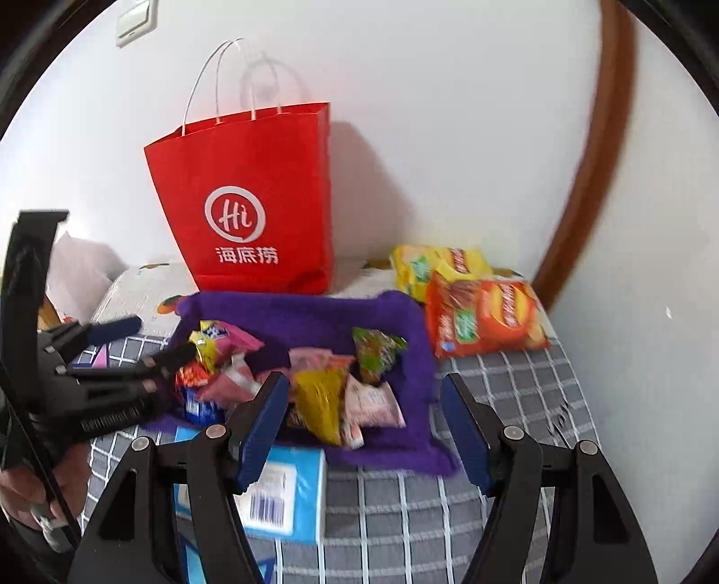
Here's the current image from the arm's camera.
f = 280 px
purple cloth tray pixel: (314, 315)
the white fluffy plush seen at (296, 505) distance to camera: No white fluffy plush in view
